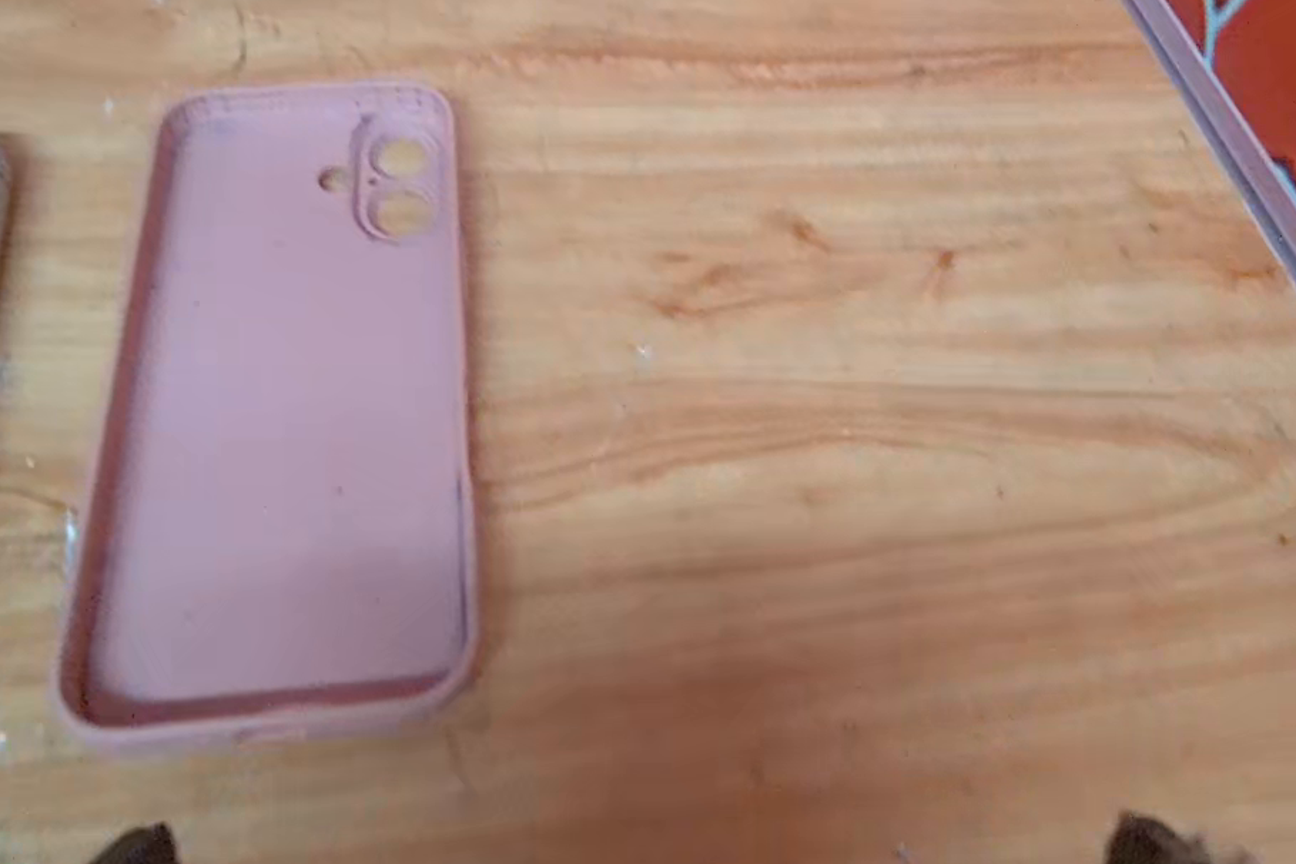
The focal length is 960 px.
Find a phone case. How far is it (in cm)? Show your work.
Location: (268, 610)
Opposite edges: (104, 424), (465, 409)
Size in the image = √((465 - 104)² + (424 - 409)²) = 361 px
Physical size ≈ 7.3 cm
Distance from the camera = focal length × physical size / size in the image = 960 × 7.3 / 361 = 19.4 cm
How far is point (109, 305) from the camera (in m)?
0.217
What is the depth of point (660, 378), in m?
0.225
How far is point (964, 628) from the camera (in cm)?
20.2
